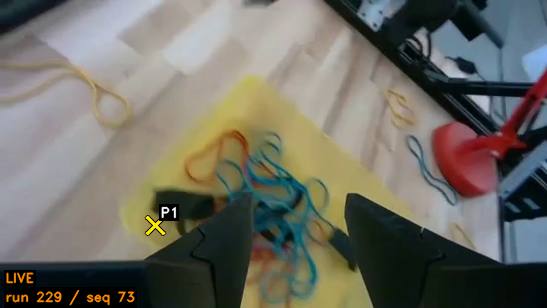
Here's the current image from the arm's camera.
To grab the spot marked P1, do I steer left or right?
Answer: left
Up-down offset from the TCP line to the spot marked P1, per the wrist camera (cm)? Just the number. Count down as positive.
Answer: 8.8
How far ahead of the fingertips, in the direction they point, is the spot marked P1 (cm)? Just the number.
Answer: 11.6
